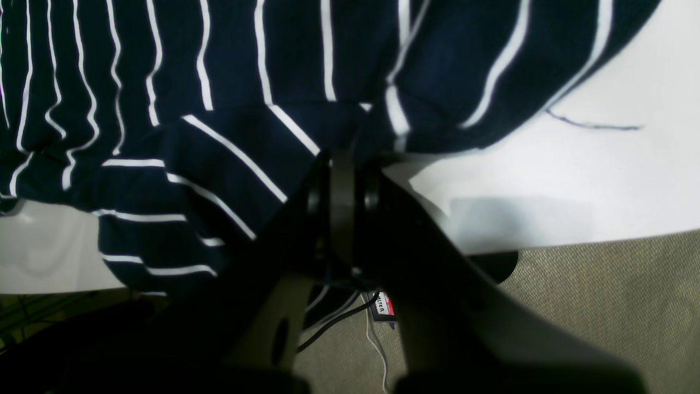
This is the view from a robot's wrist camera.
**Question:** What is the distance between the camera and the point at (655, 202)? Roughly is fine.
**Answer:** 9 cm

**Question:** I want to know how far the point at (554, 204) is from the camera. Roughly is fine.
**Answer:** 10 cm

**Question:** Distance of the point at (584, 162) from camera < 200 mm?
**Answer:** yes

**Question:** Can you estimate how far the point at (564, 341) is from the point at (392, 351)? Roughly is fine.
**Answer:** 104 cm

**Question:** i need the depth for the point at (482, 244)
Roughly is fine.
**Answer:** 11 cm

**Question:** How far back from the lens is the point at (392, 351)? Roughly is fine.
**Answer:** 97 cm

